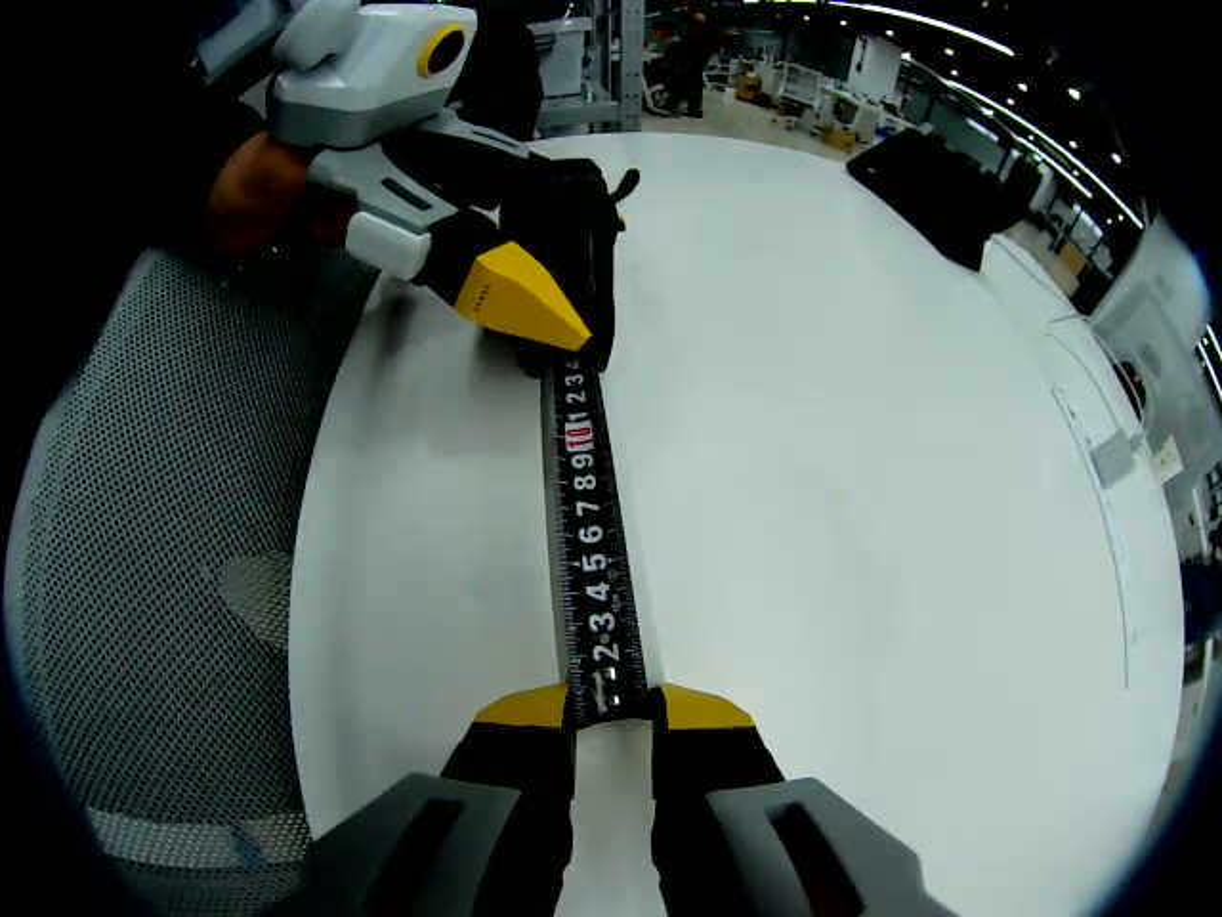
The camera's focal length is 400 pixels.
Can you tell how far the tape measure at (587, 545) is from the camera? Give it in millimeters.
Somewhere near 122 mm.

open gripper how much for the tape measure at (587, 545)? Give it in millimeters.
22 mm, roughly.

